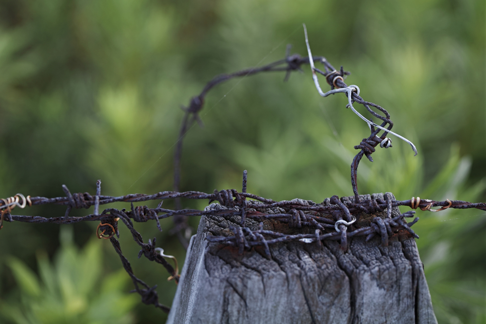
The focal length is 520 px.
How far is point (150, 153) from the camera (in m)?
0.585
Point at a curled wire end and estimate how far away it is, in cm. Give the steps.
Position in the image: (175, 265)
Endpoints: (161, 247), (178, 280)
Apparent size = √((178 - 161)² + (280 - 247)²) = 37 px
Real size ≈ 2.4 cm
Distance from the camera = focal length × real size / apparent size = 520 × 2.4 / 37 = 33.7 cm
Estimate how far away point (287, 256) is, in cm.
26.9
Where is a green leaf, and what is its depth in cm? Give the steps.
Position in the image: (24, 277)
Endpoints: (9, 257), (38, 296)
Apparent size = √((38 - 9)² + (296 - 257)²) = 49 px
Real size ≈ 4.2 cm
Distance from the camera = focal length × real size / apparent size = 520 × 4.2 / 49 = 44.6 cm
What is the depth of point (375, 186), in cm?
43.2
